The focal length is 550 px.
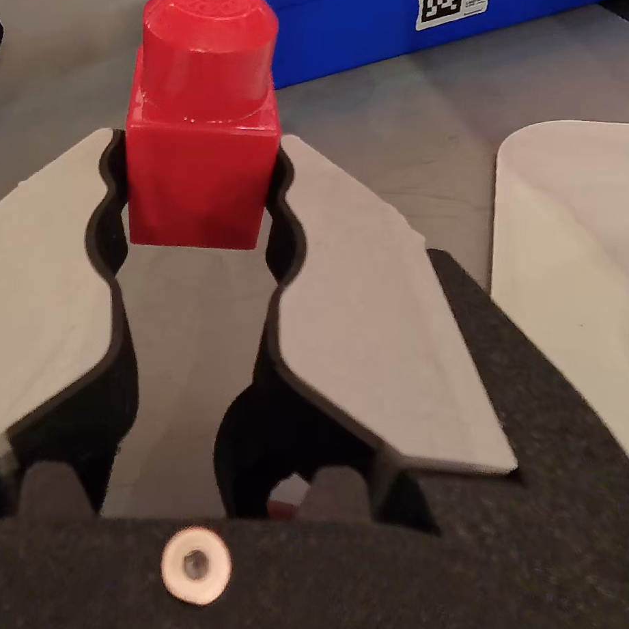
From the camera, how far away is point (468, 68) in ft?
0.989

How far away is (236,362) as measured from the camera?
20.6 centimetres

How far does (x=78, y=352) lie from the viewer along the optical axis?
7.0 centimetres

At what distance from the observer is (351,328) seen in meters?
0.083

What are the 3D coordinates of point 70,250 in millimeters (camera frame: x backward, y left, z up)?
(-83, 40, 10)

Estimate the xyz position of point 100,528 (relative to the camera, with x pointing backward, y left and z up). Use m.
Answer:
(-0.054, 0.021, -0.019)

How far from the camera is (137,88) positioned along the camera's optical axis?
105 mm

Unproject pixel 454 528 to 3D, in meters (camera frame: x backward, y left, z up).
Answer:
(-0.067, -0.012, -0.020)

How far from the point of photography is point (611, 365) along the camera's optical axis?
200 millimetres

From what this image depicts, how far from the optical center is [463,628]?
5.7 cm

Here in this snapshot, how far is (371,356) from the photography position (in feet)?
0.263

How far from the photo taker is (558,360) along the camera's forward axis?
0.661ft
